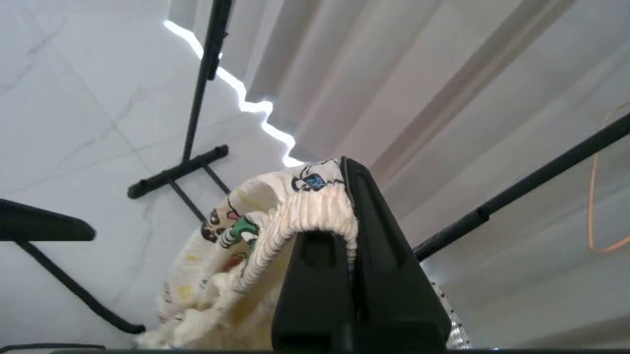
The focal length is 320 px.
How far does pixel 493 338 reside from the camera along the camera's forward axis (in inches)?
41.28

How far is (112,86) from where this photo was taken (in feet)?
4.08

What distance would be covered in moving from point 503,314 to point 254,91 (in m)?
1.22

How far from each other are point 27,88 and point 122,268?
2.414ft

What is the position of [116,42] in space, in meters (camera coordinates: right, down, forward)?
(-0.859, -0.586, 1.371)

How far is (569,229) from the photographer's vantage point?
0.80m

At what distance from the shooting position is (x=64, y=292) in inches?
32.81

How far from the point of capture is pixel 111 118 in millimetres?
1165

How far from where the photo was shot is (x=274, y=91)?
4.288 feet

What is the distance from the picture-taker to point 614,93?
0.65 m

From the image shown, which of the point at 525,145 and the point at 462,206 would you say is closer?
the point at 525,145

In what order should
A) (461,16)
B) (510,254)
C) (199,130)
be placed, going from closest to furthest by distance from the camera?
(461,16), (510,254), (199,130)

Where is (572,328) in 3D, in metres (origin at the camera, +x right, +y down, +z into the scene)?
(0.736, 0.433, 0.887)

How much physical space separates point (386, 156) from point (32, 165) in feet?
3.64

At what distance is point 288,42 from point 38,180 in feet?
3.01

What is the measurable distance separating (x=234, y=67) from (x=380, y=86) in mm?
713

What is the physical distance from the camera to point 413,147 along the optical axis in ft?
3.25

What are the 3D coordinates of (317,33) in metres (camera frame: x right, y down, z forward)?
(0.014, -0.475, 1.053)

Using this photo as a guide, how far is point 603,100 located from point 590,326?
2.042 feet

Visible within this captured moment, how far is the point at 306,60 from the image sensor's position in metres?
1.11

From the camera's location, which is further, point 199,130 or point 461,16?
point 199,130

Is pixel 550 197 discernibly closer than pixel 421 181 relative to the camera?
Yes

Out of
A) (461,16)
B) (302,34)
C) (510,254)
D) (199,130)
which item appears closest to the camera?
(461,16)
